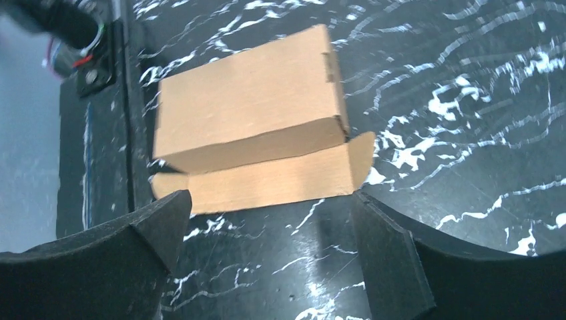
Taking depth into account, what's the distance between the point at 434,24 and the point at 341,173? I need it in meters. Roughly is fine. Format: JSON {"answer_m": 0.17}
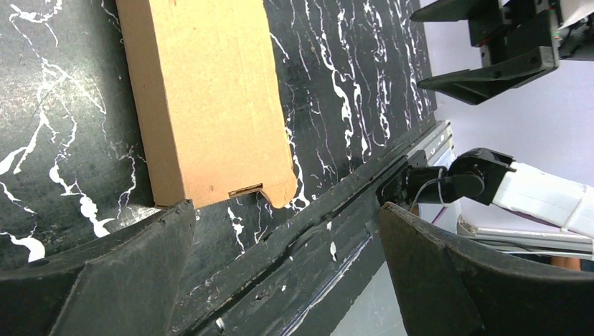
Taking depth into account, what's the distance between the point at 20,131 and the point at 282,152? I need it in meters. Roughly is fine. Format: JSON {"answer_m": 0.16}
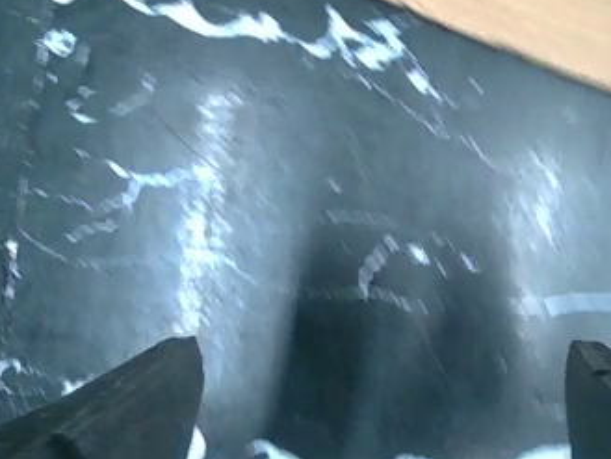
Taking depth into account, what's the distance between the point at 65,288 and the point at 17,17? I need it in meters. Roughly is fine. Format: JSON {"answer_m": 0.07}
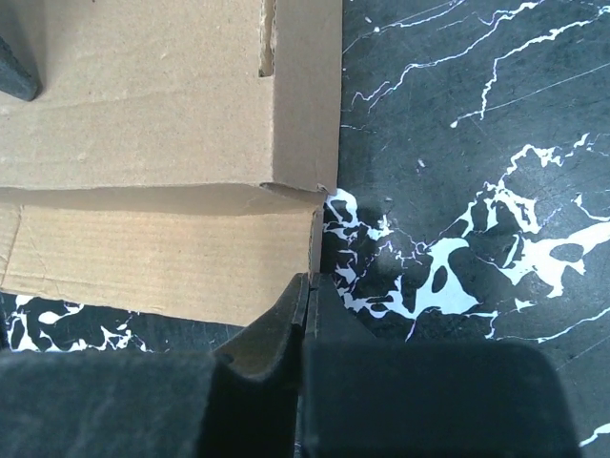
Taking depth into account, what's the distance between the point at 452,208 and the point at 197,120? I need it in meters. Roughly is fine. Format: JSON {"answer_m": 0.09}
